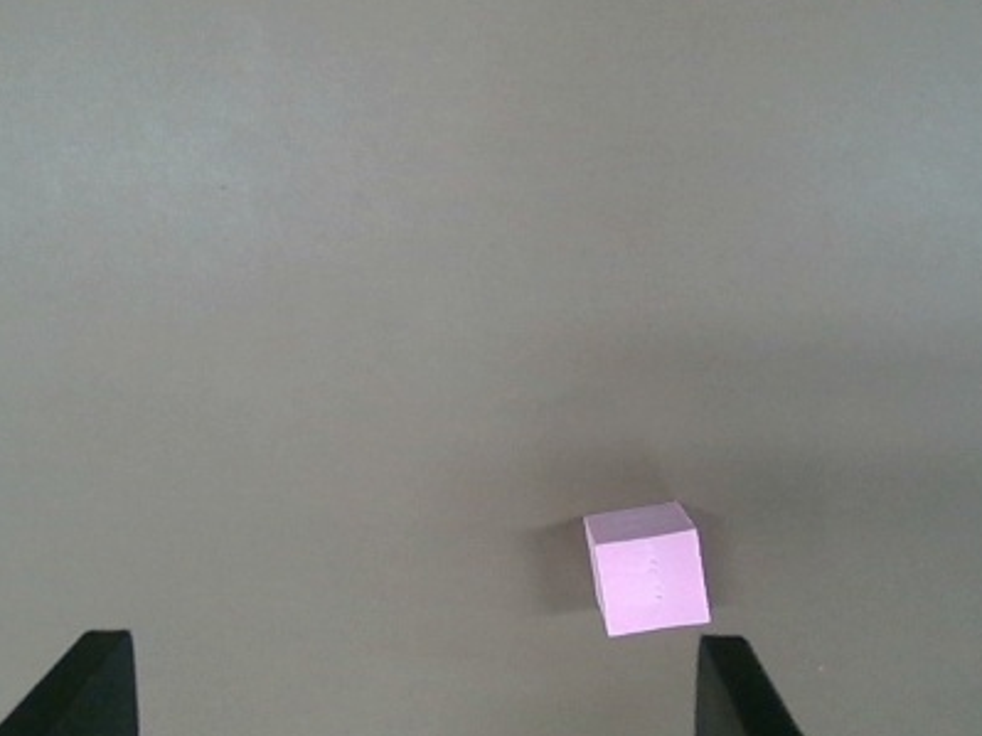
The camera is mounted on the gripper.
camera to the pink cube near 646,555 distance pls
In cm, please.

Around 57.7cm.

What's the minimum gripper opening that fits around the pink cube near 646,555 in cm?

Around 6.3cm.

